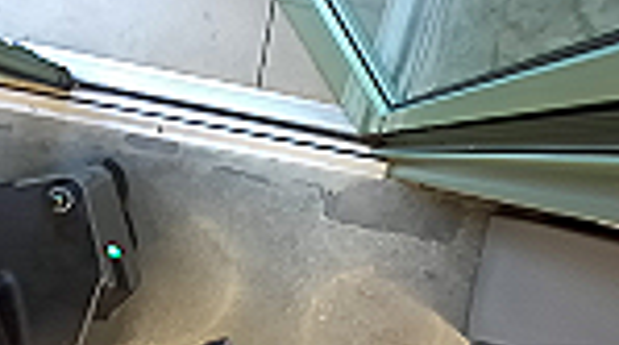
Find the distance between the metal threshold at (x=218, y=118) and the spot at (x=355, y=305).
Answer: ~693 millimeters
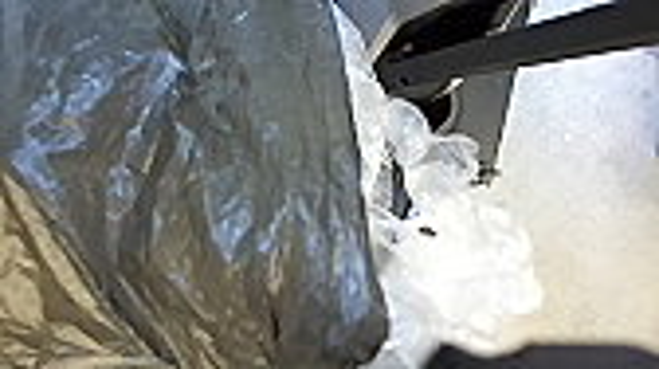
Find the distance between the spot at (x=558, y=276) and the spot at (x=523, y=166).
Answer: ~407 millimeters
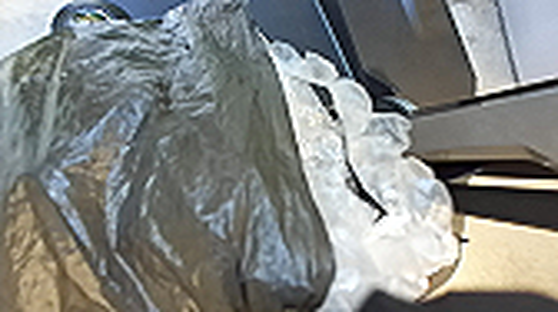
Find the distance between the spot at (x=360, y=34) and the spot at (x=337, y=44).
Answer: ~39 millimeters
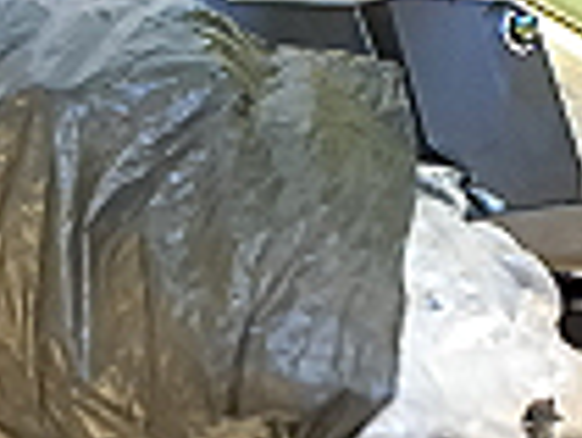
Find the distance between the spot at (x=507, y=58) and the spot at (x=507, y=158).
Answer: ~133 millimeters
